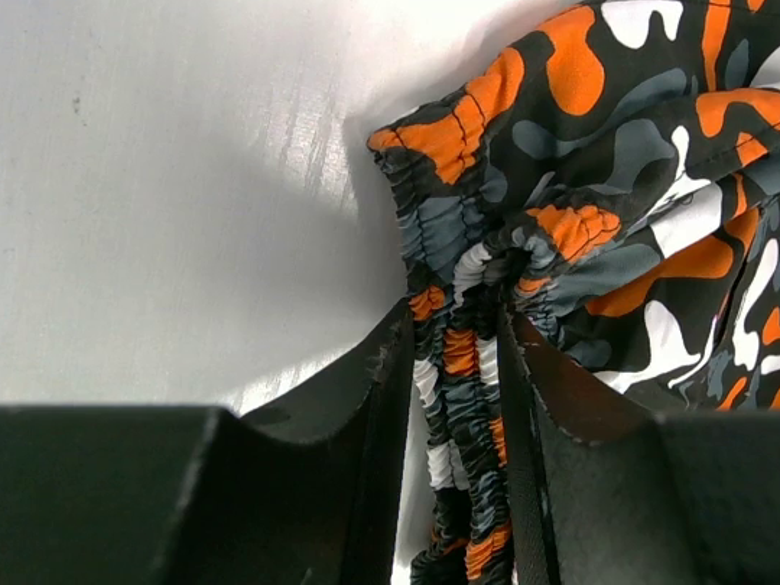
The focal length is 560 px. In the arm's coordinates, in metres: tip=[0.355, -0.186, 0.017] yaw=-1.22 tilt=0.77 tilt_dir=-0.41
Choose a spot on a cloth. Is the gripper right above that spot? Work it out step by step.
Cloth: pixel (678, 172)
Where the gripper would land: (450, 305)
Gap right in the image ≈ 0.064 m
Gap up in the image ≈ 0.031 m
Image right, in the arm's axes = (cos(yaw), sin(yaw)) = (cos(-1.22), sin(-1.22)) = (0.344, -0.939)
Image up, in the arm's axes = (-sin(yaw), cos(yaw)) = (0.939, 0.344)
Move = gap right * image right + gap up * image up = 0.064 * (0.344, -0.939) + 0.031 * (0.939, 0.344) = (0.051, -0.049) m
Target = tip + move = (0.355, -0.186) + (0.051, -0.049) = (0.406, -0.235) m
Distance to move = sqrt(0.051^2 + (-0.049)^2) = 0.071 m
Lined up (within 0.02 m)? 0.071 >= 0.02, so no
